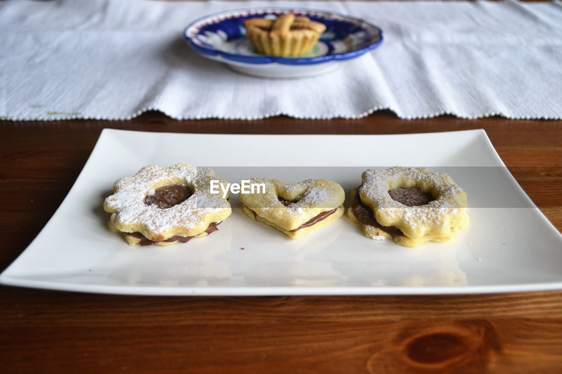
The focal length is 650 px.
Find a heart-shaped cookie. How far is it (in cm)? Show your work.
Location: (295, 205)
Edge pixels: (243, 204), (342, 205)
Size in pixels = sqrt((342 - 243)^2 + (205 - 204)^2) = 99 px
Physical size ≈ 5.8 cm
Depth = focal length * physical size / size in pixels = 650 * 5.8 / 99 = 38.1 cm
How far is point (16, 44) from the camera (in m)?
0.63
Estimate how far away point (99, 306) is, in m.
0.33
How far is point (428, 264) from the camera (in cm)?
35.0
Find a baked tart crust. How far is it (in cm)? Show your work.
Location: (283, 35)
Edge pixels: (246, 34), (320, 35)
Size in pixels = sqrt((320 - 246)^2 + (35 - 34)^2) = 74 px
Physical size ≈ 6.4 cm
Depth = focal length * physical size / size in pixels = 650 * 6.4 / 74 = 56.2 cm
